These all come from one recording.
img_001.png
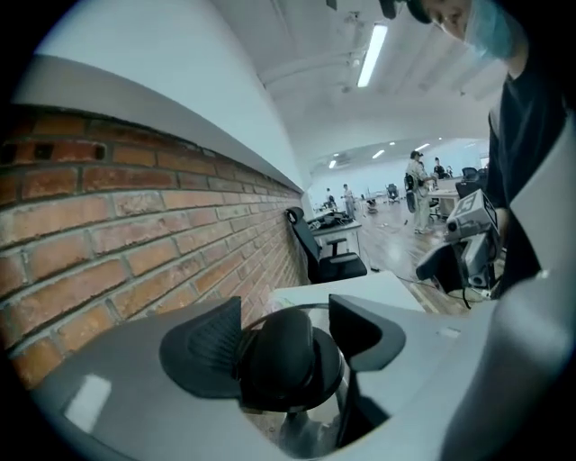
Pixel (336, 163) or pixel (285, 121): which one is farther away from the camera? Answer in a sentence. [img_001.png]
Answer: Pixel (336, 163) is deeper.
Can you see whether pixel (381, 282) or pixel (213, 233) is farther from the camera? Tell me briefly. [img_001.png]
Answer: Farther: pixel (381, 282)
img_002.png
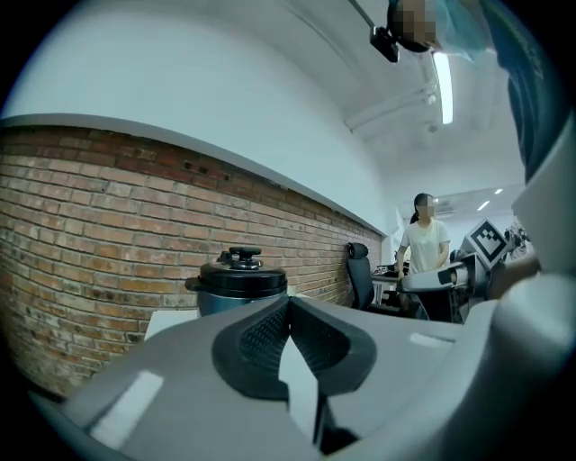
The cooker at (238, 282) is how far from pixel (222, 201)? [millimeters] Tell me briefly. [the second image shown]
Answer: Just about 465 millimetres.
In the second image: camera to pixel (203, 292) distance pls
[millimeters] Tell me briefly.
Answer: 267 millimetres, roughly.
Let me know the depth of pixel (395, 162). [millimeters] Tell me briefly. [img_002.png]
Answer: Estimated at 2382 millimetres.
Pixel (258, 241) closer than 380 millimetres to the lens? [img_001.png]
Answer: No
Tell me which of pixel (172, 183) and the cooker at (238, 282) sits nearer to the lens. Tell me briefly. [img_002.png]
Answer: The cooker at (238, 282), it seems.
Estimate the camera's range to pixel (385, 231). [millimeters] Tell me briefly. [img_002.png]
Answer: Estimated at 2277 millimetres.
